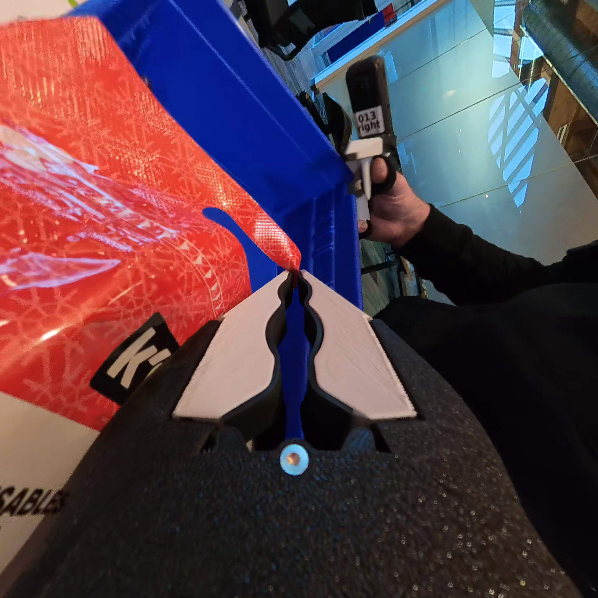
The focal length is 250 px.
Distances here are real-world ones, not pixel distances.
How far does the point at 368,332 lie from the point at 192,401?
6.0 cm

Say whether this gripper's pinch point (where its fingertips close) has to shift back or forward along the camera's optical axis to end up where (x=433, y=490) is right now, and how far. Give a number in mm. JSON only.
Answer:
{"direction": "back", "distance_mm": 105}

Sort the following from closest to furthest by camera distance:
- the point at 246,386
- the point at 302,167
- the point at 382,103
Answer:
the point at 246,386, the point at 302,167, the point at 382,103

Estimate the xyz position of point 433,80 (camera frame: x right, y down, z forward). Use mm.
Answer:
(1304, -2124, 2435)

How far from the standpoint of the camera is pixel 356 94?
0.314m

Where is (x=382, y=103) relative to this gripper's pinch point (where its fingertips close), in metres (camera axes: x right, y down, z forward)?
(0.103, -0.224, 0.156)

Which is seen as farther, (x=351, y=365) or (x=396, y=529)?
(x=351, y=365)

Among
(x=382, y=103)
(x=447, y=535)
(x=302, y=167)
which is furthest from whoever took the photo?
(x=382, y=103)

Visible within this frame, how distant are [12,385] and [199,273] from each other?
0.054 m

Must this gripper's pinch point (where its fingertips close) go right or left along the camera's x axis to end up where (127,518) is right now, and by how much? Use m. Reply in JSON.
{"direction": "left", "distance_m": 0.030}

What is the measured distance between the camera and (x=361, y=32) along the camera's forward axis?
3.724 meters

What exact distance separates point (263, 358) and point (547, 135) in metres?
2.555

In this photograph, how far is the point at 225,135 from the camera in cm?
23.6

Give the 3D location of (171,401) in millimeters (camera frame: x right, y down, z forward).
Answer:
(-34, 27, 67)

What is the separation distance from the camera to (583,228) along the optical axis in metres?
1.387

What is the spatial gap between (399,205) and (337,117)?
35.2 centimetres

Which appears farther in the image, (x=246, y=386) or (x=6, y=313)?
(x=246, y=386)

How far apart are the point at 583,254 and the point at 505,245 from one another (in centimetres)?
157.5

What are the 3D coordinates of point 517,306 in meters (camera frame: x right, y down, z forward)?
(0.203, 0.007, 0.234)

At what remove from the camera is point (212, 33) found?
0.182 m

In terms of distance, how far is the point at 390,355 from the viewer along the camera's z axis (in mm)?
80

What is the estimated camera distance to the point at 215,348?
3.28 inches

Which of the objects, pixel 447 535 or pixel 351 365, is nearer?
pixel 447 535

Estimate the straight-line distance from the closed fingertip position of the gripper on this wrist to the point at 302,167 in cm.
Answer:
17.1

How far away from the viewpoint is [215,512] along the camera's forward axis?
4.4cm

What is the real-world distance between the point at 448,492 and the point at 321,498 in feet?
0.078

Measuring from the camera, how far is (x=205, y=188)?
0.364 feet
